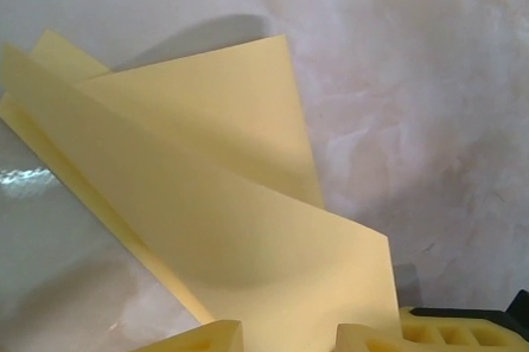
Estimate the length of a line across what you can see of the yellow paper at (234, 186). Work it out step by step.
Real span ≈ 6.2 cm
Endpoints: (150, 269), (302, 120)
Span in pixels = sqrt((302 - 150)^2 + (269 - 120)^2) = 213 px
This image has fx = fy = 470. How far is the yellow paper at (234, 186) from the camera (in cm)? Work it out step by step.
Distance = focal length * real span / span in pixels = 470 * 6.2 / 213 = 13.7 cm
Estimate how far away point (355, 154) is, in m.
0.160
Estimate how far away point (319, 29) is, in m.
0.147
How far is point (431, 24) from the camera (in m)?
0.183
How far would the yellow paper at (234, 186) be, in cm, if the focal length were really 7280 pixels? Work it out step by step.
Distance = focal length * real span / span in pixels = 7280 * 6.2 / 213 = 211.9 cm
